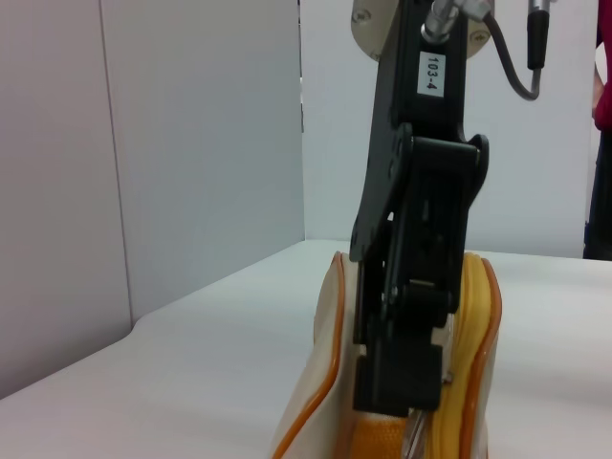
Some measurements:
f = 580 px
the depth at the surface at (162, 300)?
62.3 centimeters
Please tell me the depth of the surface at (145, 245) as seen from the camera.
59.7 centimeters
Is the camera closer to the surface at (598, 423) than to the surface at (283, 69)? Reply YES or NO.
YES
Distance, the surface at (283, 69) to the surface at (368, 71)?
12.6 centimeters
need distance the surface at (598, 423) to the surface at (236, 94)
54.3 centimeters
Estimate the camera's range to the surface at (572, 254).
80.6 centimeters
